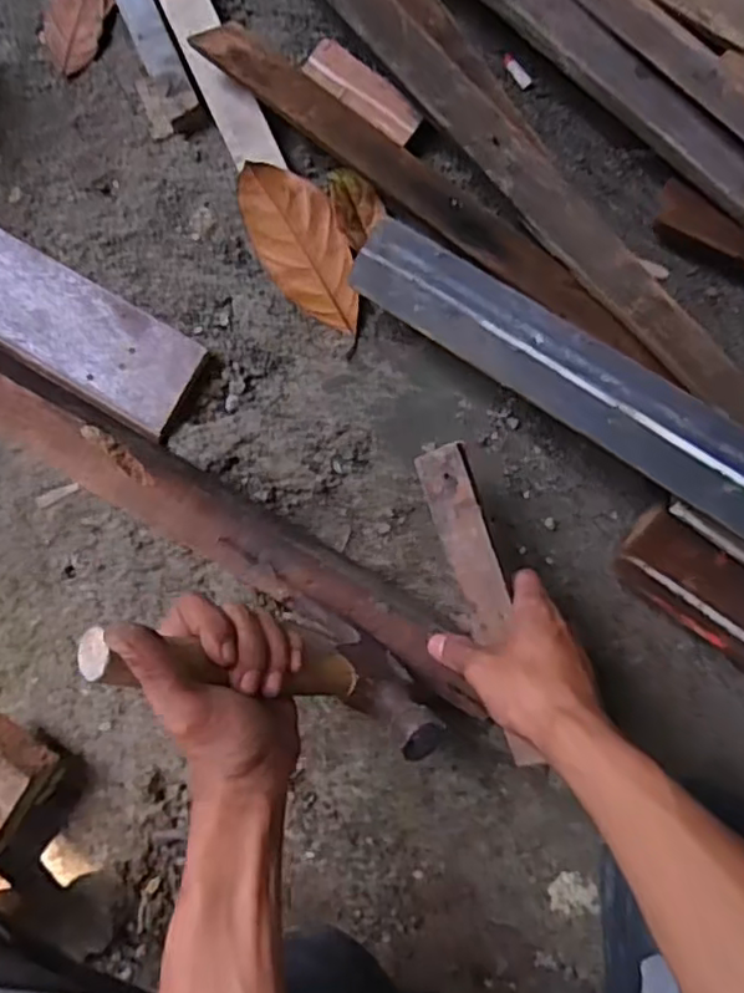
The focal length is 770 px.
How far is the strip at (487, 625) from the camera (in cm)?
49.5
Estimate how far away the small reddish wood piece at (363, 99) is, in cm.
57.6
